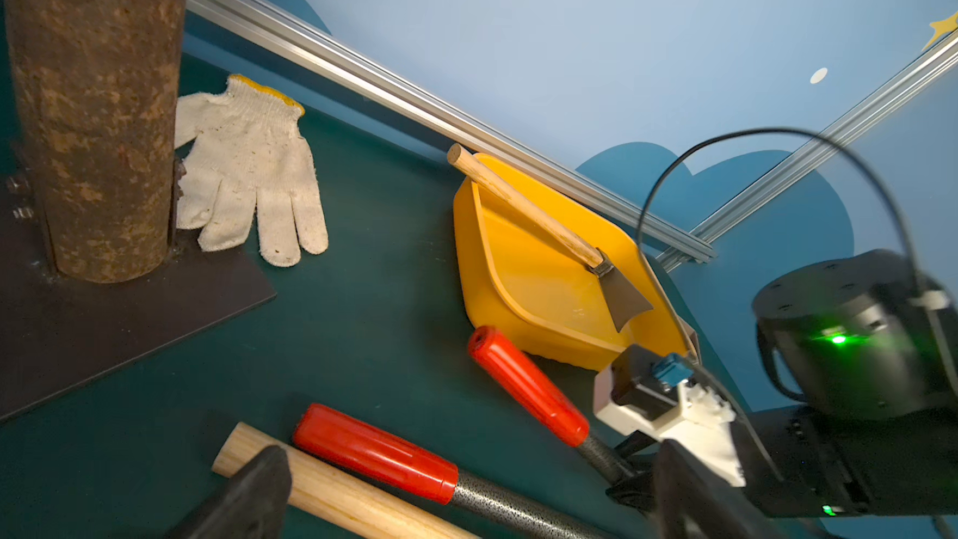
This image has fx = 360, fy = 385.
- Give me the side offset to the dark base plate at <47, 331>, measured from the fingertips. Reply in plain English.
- The lateral move that lines the hand up with the dark base plate at <47, 331> is 8.8 inches left.
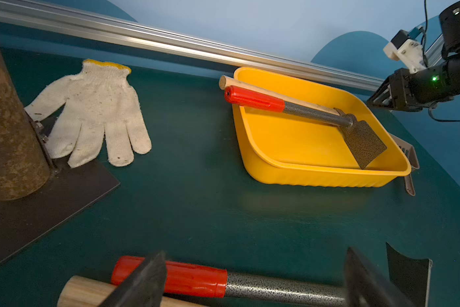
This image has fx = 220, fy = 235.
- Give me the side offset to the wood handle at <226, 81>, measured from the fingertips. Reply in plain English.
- The lateral move that lines the hand up with the wood handle at <226, 81> is 1.7 inches left.
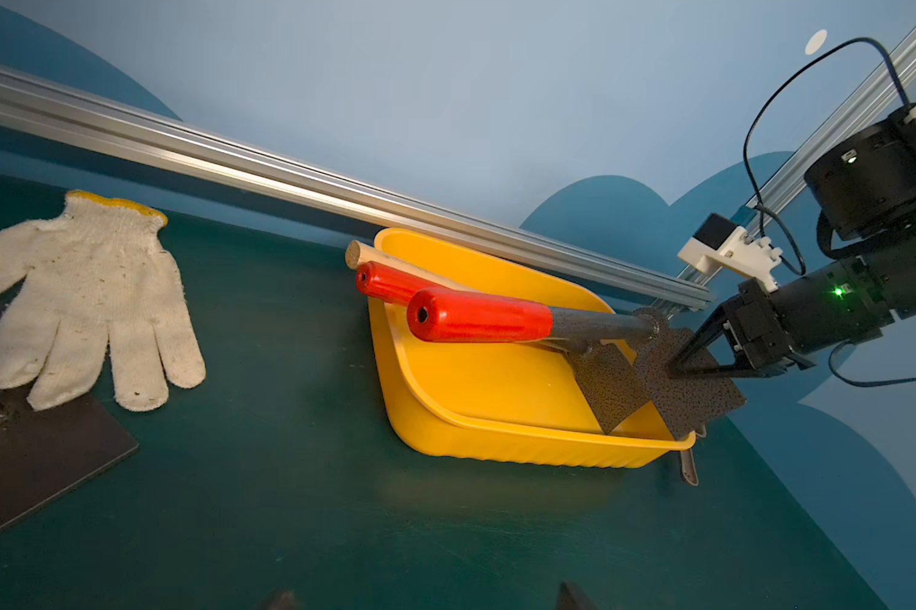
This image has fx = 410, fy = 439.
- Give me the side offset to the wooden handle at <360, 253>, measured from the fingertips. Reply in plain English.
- The lateral move that lines the hand up with the wooden handle at <360, 253> is 2.0 inches left.
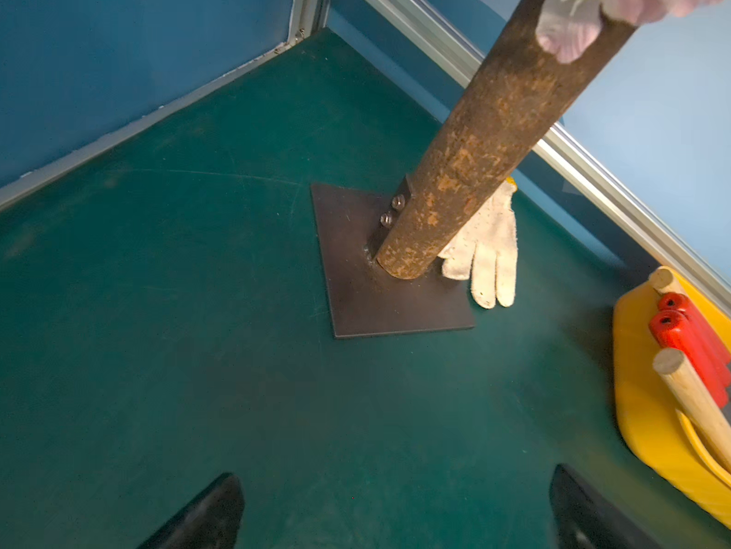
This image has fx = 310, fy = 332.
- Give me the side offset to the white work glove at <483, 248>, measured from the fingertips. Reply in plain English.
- The lateral move that lines the hand up with the white work glove at <483, 248> is 4.0 inches right.
